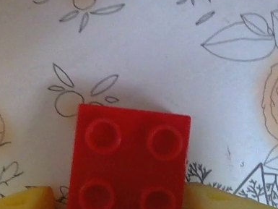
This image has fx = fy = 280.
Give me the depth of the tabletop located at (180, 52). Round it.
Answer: 10 cm
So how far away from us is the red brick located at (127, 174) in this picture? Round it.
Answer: 8 cm
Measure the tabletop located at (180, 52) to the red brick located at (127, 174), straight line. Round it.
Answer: 5 cm
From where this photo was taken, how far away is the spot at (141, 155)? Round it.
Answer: 8 cm
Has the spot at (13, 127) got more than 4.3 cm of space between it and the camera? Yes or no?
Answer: yes
